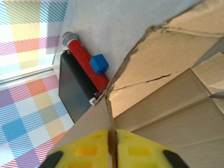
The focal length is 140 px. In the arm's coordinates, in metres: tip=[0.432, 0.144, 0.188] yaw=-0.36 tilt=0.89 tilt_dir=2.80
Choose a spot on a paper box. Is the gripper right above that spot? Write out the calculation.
Paper box: pixel (164, 105)
Going straight down, the gripper lands at: (207, 73)
Gap right in the picture: about -0.046 m
Gap up in the picture: about -0.074 m
Picture right, in the arm's axes = (cos(yaw), sin(yaw)) = (cos(-0.36), sin(-0.36)) = (0.936, -0.352)
Picture up, in the arm's axes = (-sin(yaw), cos(yaw)) = (0.352, 0.936)
Move = gap right * picture right + gap up * picture up = -0.046 * (0.936, -0.352) + (-0.074) * (0.352, 0.936) = (-0.069, -0.053) m
New position = tip + move = (0.432, 0.144) + (-0.069, -0.053) = (0.363, 0.091) m
Distance to move = sqrt((-0.069)^2 + (-0.053)^2) = 0.087 m
Lined up (within 0.02 m)? 0.087 >= 0.02, so no
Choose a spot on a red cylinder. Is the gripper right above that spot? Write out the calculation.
Red cylinder: pixel (86, 64)
Going straight down, the gripper lands at: (207, 73)
Gap right in the picture: about -0.287 m
Gap up in the picture: about -0.053 m, after correcting for the viewing angle (in raw pixels, the point is above the landing spot)
Picture right, in the arm's axes = (cos(yaw), sin(yaw)) = (cos(-0.36), sin(-0.36)) = (0.936, -0.352)
Picture up, in the arm's axes = (-sin(yaw), cos(yaw)) = (0.352, 0.936)
Move = gap right * picture right + gap up * picture up = -0.287 * (0.936, -0.352) + (-0.053) * (0.352, 0.936) = (-0.287, 0.051) m
New position = tip + move = (0.432, 0.144) + (-0.287, 0.051) = (0.145, 0.195) m
Distance to move = sqrt((-0.287)^2 + 0.051^2) = 0.291 m
Lined up (within 0.02 m)? 0.291 >= 0.02, so no
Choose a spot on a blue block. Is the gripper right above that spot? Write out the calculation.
Blue block: pixel (98, 63)
Going straight down, the gripper lands at: (207, 73)
Gap right in the picture: about -0.234 m
Gap up in the picture: about -0.040 m, after correcting for the viewing angle (in raw pixels, the point is above the landing spot)
Picture right, in the arm's axes = (cos(yaw), sin(yaw)) = (cos(-0.36), sin(-0.36)) = (0.936, -0.352)
Picture up, in the arm's axes = (-sin(yaw), cos(yaw)) = (0.352, 0.936)
Move = gap right * picture right + gap up * picture up = -0.234 * (0.936, -0.352) + (-0.040) * (0.352, 0.936) = (-0.233, 0.045) m
New position = tip + move = (0.432, 0.144) + (-0.233, 0.045) = (0.199, 0.189) m
Distance to move = sqrt((-0.233)^2 + 0.045^2) = 0.237 m
Lined up (within 0.02 m)? 0.237 >= 0.02, so no
